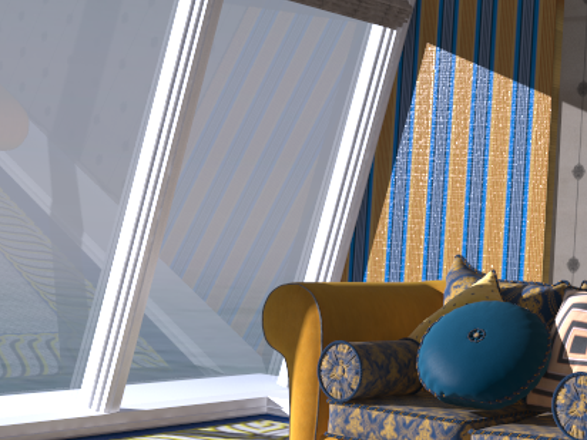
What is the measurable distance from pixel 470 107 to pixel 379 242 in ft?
3.09

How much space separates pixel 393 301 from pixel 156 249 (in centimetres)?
157

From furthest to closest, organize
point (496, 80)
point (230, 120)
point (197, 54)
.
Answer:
point (230, 120), point (496, 80), point (197, 54)

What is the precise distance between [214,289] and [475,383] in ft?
90.1

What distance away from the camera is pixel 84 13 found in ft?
95.9

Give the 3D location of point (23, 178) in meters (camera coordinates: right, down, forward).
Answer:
(-5.85, -0.93, 28.77)

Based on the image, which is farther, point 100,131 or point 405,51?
point 100,131

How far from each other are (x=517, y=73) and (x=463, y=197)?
728 millimetres

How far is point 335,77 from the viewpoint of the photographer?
107 feet

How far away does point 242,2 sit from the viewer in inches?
1228

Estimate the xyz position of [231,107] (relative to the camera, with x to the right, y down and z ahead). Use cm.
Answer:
(-149, -275, 3119)

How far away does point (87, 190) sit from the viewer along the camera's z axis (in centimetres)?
2954

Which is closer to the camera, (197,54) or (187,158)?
(197,54)

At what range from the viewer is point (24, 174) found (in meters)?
28.8

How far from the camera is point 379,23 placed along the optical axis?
6.85m

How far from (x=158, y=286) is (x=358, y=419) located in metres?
26.5

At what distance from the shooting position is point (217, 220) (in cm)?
3129

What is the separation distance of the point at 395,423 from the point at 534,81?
8.84 ft

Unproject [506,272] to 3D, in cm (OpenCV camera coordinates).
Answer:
(111, 28, 654)

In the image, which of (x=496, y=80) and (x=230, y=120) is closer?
(x=496, y=80)

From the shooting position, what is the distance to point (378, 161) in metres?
7.13

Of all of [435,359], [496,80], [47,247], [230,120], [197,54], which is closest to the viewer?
[435,359]

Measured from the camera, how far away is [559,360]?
14.0 ft
